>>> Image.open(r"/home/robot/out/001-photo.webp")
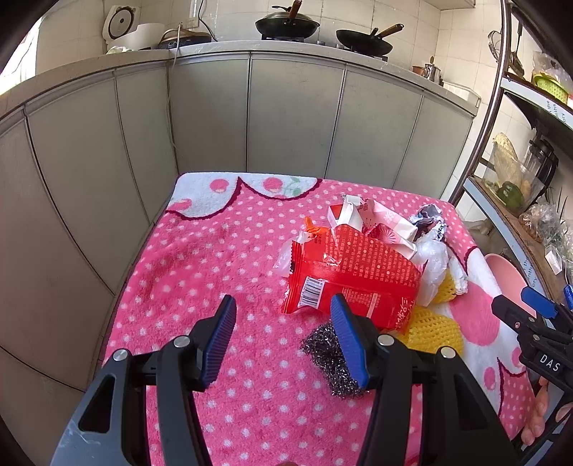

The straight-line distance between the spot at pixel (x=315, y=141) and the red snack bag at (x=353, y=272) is 93.6 cm.
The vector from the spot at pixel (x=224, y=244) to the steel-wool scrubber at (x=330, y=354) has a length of 16.5 cm.
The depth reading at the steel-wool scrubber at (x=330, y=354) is 14.9 cm.
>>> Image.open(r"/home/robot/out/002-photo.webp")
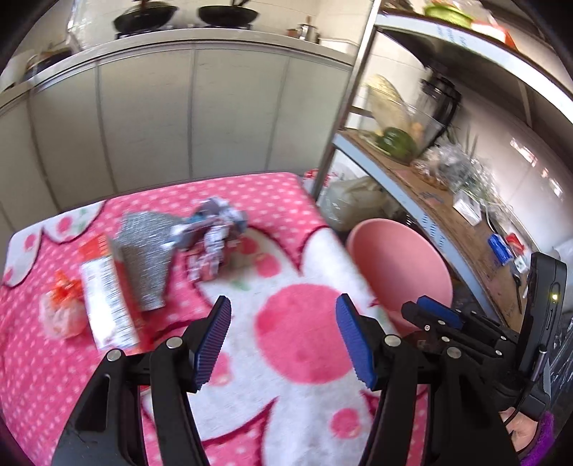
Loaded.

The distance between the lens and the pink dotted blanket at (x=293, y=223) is 29.1 cm.
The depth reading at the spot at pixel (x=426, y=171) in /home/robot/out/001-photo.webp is 101.0 cm.
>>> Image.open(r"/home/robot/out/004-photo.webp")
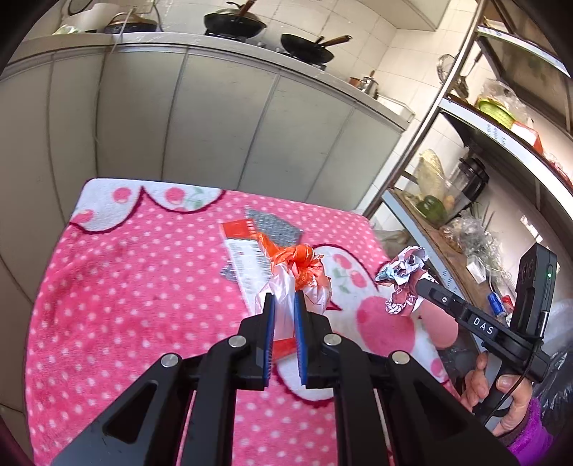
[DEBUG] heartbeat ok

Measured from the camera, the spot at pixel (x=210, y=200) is 30.5 cm away.
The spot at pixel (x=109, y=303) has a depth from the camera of 15.6 cm.
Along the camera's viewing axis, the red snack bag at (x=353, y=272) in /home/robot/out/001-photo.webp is 16.0 cm out.
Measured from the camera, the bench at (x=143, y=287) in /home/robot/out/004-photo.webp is 18.6 cm away.
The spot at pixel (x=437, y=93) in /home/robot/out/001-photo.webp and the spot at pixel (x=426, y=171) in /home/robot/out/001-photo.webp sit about 46.2 cm from each other.
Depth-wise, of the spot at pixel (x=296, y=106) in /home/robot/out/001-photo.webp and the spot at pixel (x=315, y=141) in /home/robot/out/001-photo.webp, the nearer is the spot at pixel (x=296, y=106) in /home/robot/out/001-photo.webp.
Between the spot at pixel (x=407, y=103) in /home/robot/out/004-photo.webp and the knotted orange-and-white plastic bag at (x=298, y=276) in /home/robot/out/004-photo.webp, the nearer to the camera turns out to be the knotted orange-and-white plastic bag at (x=298, y=276) in /home/robot/out/004-photo.webp.
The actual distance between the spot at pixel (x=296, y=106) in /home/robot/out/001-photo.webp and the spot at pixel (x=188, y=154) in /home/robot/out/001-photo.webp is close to 57.5 cm.
